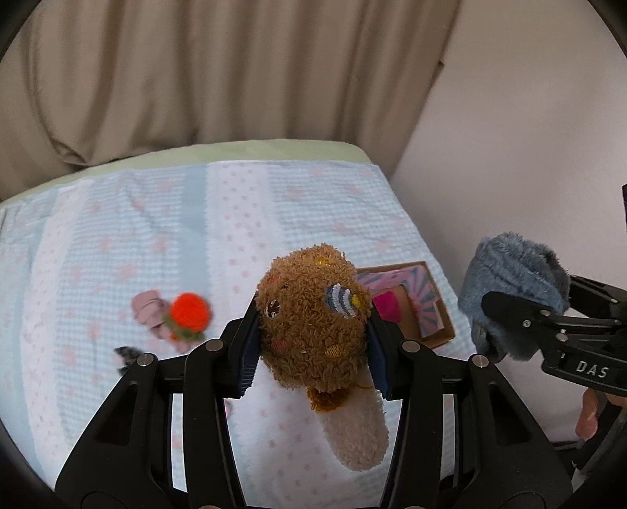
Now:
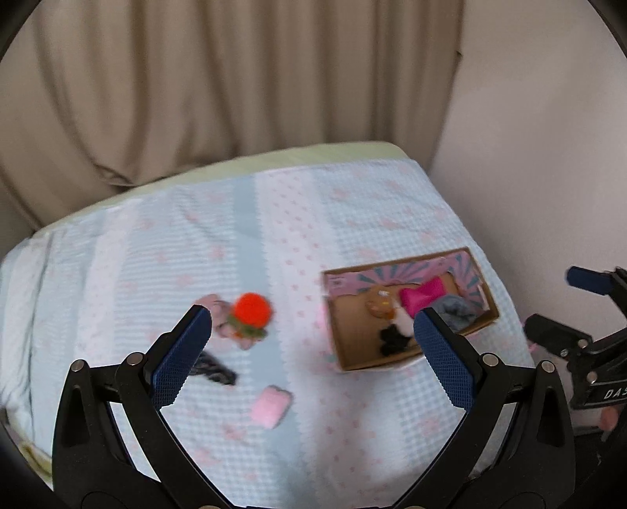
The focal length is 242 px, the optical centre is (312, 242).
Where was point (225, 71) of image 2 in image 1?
[194, 52]
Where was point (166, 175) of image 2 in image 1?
[120, 157]
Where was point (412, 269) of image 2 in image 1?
[364, 280]
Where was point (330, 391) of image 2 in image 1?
[270, 403]
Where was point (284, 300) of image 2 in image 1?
[225, 303]
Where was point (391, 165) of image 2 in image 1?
[351, 167]
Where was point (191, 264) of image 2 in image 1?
[133, 255]
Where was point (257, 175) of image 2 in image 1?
[210, 165]
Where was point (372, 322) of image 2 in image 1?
hidden
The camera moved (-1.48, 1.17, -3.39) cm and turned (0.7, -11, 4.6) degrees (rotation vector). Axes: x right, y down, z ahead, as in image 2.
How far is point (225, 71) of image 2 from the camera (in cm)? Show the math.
Same point in image 1: (194, 52)
Lens distortion: too large to triangulate
Depth ≈ 54.6 cm
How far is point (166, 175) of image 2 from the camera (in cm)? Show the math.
Same point in image 1: (120, 157)
Lens distortion: too large to triangulate
Depth ≈ 75.9 cm
